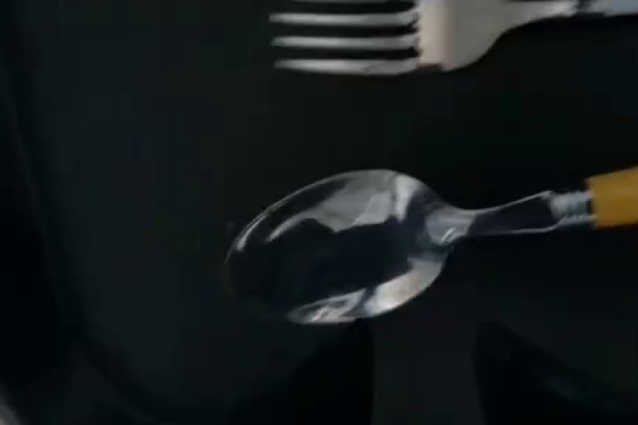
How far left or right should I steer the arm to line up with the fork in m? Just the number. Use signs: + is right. 0.009
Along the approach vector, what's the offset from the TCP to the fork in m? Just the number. 0.044
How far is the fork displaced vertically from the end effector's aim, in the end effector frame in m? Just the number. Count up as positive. 0.073
